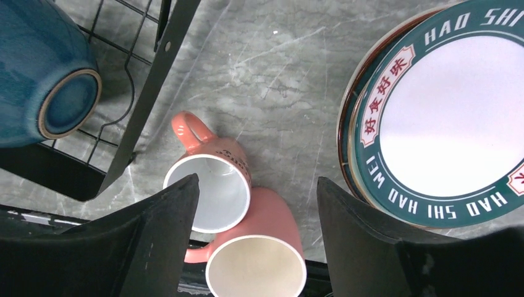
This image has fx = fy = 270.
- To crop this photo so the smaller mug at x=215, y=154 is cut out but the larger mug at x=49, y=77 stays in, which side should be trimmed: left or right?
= right
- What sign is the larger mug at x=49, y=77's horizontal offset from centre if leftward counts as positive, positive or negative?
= positive
